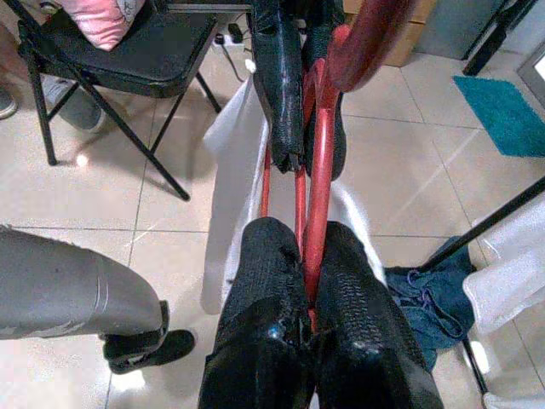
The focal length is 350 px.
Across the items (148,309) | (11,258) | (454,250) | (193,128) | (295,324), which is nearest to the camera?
(295,324)

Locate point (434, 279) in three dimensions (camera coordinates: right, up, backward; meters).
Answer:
(0.454, -0.222, -0.960)

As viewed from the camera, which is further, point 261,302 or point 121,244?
point 121,244

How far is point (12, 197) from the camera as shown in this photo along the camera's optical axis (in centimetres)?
94.5

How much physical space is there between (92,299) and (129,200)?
0.706m

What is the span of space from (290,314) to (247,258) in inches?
0.73

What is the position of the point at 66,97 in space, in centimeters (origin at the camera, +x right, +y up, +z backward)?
(-57.0, 28.5, -94.1)

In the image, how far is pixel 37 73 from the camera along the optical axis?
31.61 inches

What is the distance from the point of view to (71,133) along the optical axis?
110.8cm

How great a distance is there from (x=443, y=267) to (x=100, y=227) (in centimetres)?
98.6

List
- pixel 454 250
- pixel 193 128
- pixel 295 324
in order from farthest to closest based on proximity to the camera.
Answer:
1. pixel 193 128
2. pixel 454 250
3. pixel 295 324

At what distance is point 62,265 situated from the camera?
1.049 feet

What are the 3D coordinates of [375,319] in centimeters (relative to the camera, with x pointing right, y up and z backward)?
(1.8, -2.1, -6.0)

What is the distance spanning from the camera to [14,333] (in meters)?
0.284

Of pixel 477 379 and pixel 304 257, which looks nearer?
pixel 304 257

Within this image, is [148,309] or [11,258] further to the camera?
[148,309]

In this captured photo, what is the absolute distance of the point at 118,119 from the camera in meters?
0.833

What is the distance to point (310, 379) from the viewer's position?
0.062 metres

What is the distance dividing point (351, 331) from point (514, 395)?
1.140 m

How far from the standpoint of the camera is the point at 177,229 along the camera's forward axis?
966 mm

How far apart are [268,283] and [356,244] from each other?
0.084 ft

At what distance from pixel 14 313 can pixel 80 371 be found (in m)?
0.627

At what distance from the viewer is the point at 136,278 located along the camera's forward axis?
0.440 meters
